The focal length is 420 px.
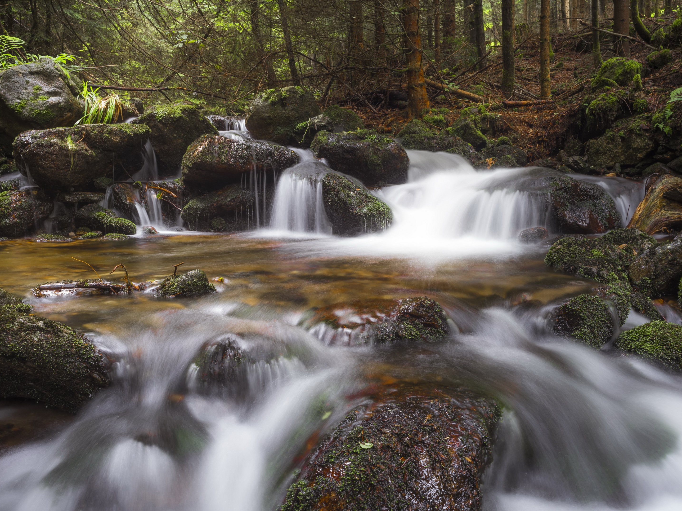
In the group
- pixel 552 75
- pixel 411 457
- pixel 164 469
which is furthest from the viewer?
pixel 552 75

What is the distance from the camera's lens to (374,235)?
8.45 m

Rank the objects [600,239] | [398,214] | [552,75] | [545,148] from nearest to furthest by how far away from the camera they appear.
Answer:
[600,239] → [398,214] → [545,148] → [552,75]

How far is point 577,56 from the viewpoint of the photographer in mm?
17207

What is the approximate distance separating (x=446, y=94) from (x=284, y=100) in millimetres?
6096

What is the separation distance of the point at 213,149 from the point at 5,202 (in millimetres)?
4034

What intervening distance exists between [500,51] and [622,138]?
13232 millimetres

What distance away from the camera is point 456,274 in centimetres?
562

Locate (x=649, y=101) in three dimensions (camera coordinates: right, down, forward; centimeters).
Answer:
(669, -334, 852)

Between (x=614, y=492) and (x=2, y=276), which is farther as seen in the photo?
(x=2, y=276)

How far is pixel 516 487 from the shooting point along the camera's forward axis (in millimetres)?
2377

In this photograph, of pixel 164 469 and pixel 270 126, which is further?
pixel 270 126

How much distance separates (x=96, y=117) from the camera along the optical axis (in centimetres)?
1057

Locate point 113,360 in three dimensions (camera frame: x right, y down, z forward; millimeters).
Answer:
(-1690, 793, 3379)

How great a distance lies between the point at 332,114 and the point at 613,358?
9455mm

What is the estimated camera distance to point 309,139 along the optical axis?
1105 cm

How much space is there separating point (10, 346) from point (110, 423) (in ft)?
2.59

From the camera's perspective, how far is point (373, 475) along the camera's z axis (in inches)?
79.3

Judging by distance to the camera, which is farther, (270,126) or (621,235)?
(270,126)

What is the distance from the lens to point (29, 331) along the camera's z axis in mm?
3031

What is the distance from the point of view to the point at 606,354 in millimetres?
3554

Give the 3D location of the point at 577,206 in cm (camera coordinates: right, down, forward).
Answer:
(425, -87, 719)

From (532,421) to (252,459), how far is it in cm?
185
